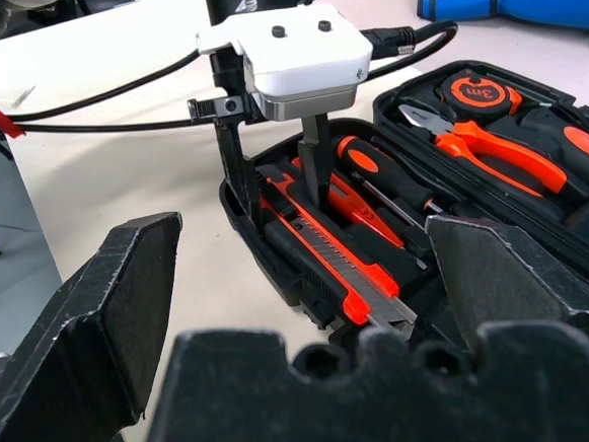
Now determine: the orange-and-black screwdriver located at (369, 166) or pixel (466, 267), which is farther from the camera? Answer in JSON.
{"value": "orange-and-black screwdriver located at (369, 166)"}

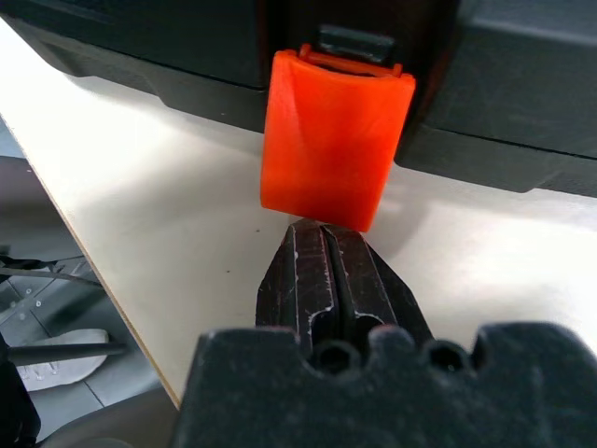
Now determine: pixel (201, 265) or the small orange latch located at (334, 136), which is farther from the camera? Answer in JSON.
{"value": "pixel (201, 265)"}

